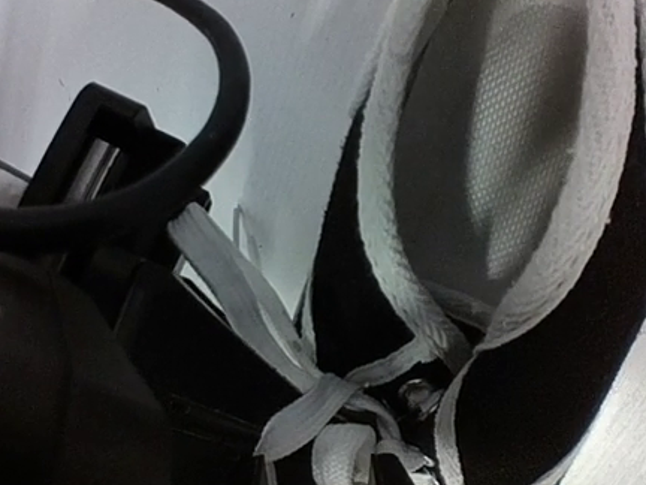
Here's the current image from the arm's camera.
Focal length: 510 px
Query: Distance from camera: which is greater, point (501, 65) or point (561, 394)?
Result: point (501, 65)
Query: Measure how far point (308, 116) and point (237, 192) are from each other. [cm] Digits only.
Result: 4.7
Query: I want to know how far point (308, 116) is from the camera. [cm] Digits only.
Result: 17.8
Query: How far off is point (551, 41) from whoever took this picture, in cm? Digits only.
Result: 9.6
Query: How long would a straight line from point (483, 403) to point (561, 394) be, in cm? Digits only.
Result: 1.5
